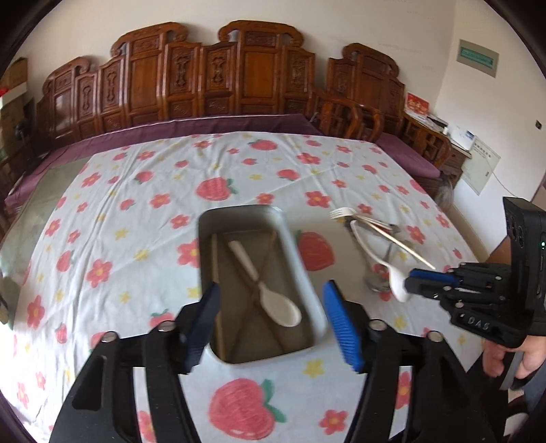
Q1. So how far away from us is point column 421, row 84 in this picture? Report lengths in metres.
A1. 1.138 metres

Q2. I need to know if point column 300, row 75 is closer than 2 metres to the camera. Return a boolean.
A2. True

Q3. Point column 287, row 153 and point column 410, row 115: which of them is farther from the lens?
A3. Point column 410, row 115

